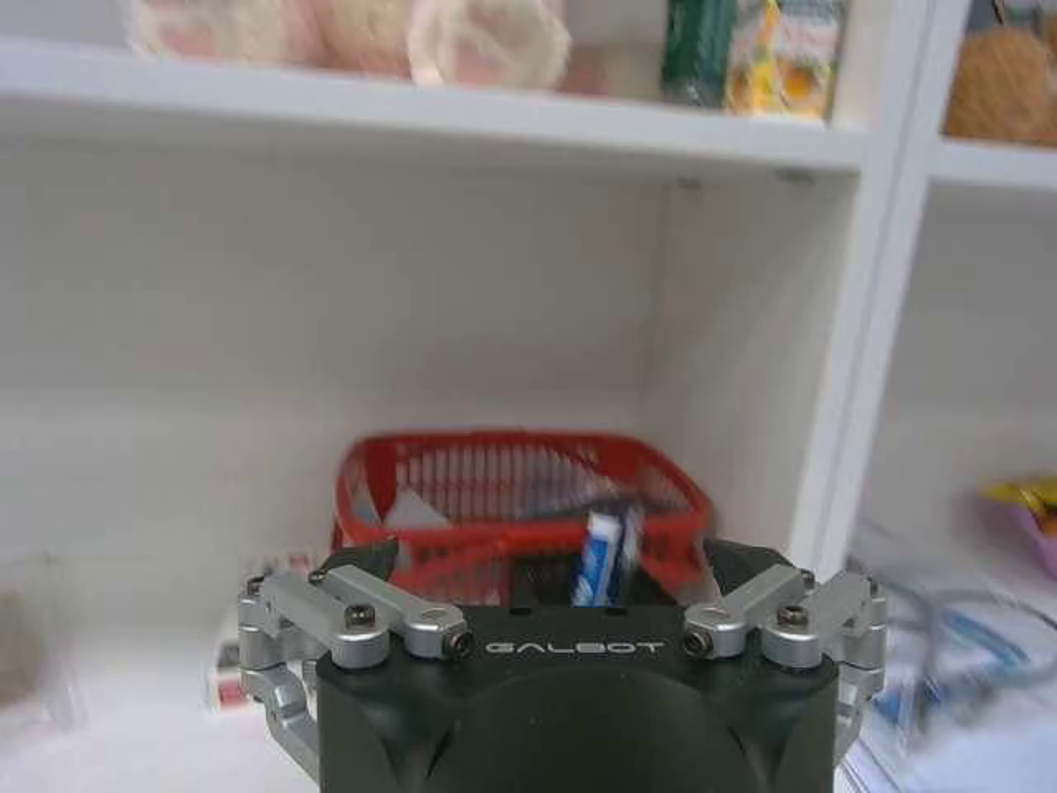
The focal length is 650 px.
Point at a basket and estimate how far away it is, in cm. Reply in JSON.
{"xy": [501, 483], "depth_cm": 56.0}
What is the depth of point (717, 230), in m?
0.44
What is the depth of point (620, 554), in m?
0.36
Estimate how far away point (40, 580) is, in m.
0.49
